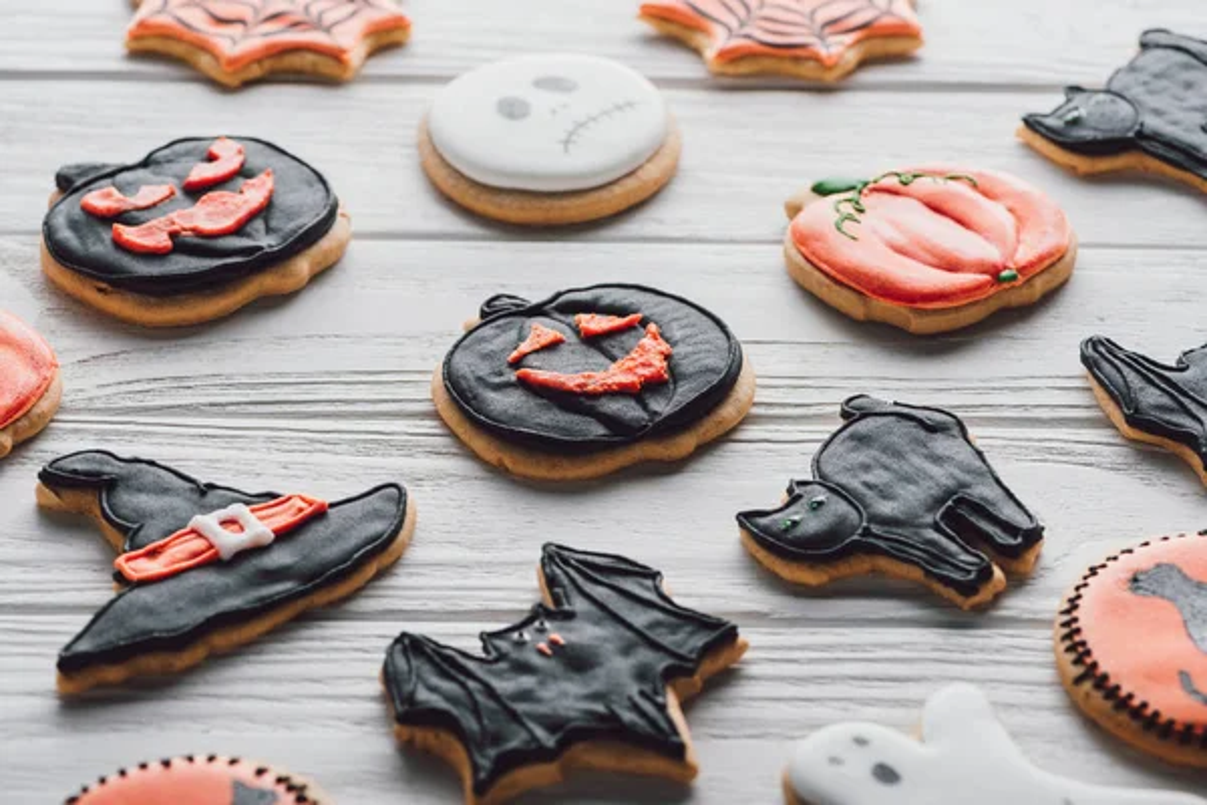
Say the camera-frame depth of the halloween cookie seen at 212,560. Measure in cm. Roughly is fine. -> approximately 57 cm
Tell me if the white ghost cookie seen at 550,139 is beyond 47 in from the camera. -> nope
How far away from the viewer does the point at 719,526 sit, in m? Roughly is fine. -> approximately 0.59 m
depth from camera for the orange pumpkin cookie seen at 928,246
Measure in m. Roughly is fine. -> approximately 0.64 m
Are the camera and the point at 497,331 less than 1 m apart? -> yep
